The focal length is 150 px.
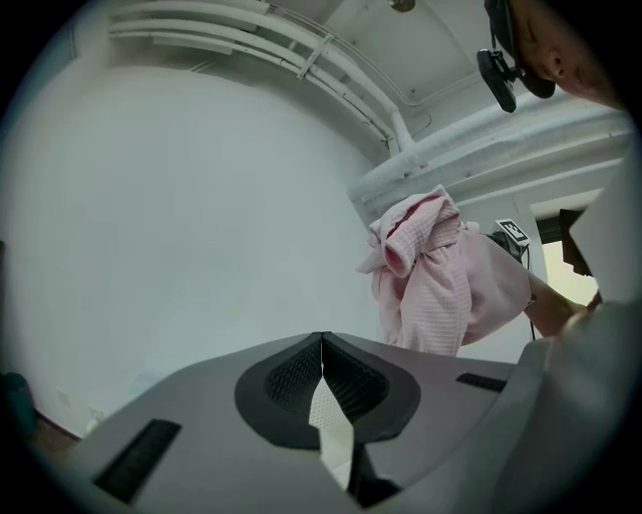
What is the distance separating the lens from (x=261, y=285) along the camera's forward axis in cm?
65.4

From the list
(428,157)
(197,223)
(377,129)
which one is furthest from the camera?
(377,129)

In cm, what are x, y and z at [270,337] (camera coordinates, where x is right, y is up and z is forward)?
(-23.5, -37.1, 63.3)

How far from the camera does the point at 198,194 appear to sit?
538mm

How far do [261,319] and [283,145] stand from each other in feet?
3.371

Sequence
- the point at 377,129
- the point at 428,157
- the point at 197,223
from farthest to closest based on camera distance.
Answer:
the point at 377,129
the point at 428,157
the point at 197,223

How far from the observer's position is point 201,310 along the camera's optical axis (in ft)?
1.620

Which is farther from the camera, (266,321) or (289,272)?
(289,272)

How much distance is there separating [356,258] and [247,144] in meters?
0.994

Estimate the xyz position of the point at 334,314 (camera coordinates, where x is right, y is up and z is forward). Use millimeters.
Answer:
(77, -336, 854)

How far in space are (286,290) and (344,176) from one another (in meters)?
0.965

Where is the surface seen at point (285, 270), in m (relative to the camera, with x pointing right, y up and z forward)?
(-0.177, -0.064, 0.732)

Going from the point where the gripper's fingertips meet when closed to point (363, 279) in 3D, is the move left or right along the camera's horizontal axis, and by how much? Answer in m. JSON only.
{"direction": "right", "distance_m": 0.289}

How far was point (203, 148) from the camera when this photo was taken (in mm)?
554

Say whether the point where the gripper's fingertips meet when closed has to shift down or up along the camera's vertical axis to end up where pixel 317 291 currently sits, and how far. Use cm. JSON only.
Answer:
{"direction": "down", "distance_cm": 13.3}

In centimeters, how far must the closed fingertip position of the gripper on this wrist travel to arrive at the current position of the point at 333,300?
78.5

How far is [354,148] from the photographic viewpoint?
4.222 feet

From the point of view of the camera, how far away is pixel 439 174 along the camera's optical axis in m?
0.726

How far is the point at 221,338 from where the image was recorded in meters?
0.516

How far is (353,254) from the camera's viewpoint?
101.8cm

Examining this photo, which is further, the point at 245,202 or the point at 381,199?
the point at 381,199

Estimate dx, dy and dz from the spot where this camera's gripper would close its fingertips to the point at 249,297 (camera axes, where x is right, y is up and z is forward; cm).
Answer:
(-32.3, -12.2, 50.5)

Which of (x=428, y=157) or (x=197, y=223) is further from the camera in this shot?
(x=428, y=157)

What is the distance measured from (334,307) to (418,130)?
175.5 cm

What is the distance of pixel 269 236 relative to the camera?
2.332ft

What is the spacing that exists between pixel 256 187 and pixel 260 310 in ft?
1.995

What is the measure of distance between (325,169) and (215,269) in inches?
37.30
